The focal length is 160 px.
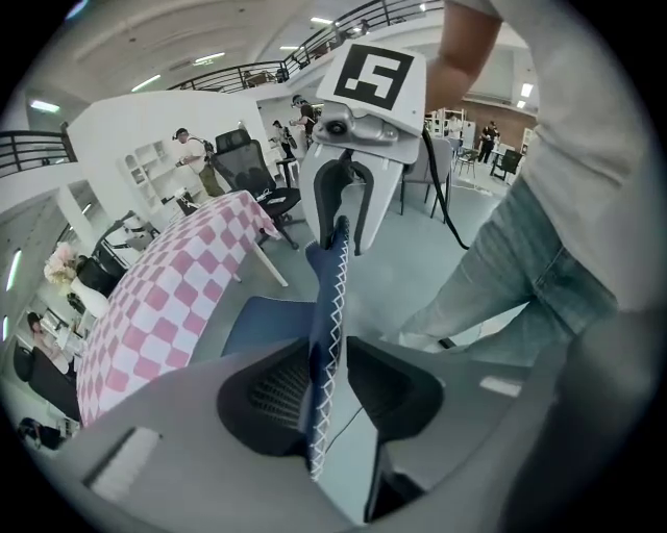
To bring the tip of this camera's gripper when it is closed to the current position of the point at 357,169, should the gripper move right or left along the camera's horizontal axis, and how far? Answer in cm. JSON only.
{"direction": "right", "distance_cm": 2.3}

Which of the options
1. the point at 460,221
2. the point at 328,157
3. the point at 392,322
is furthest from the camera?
the point at 460,221

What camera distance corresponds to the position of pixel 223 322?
1069 mm

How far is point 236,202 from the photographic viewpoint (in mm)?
617

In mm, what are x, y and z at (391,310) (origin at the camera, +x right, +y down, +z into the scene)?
(420, 286, 928)

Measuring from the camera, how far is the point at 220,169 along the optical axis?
3.580 ft

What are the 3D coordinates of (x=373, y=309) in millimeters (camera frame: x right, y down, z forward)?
(310, 282, 957)

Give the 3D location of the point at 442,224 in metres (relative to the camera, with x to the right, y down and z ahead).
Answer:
(1.188, -0.424, 1.340)

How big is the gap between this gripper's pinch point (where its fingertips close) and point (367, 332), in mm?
872

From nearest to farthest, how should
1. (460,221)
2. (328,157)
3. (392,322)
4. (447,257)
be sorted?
1. (328,157)
2. (392,322)
3. (447,257)
4. (460,221)

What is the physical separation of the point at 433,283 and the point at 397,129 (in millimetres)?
1153

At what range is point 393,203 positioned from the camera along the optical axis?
1.694 metres

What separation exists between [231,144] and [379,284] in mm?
1743

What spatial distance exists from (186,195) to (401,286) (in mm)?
1435

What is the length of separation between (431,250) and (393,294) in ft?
1.877

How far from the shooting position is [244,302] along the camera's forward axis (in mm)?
1163

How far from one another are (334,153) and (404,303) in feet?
3.341

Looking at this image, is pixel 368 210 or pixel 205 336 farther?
pixel 205 336

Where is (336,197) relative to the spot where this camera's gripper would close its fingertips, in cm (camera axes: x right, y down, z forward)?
(0.5, -13.5, 6.7)

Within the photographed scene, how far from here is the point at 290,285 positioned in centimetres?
118.8

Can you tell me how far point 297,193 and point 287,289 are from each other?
2.743 feet

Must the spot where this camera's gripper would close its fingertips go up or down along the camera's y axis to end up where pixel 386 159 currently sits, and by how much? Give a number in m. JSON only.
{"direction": "up", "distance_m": 0.151}

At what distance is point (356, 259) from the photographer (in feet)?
4.108

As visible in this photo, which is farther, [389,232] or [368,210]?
[389,232]

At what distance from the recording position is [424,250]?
1.182 metres

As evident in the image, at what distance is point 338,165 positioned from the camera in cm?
13.9

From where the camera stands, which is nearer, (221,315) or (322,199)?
(322,199)
